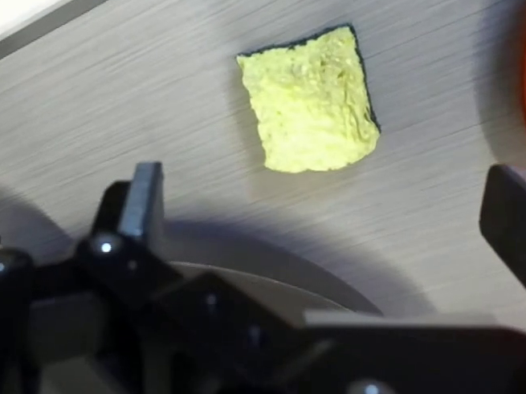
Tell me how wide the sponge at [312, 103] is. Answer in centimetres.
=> Around 5.1 cm
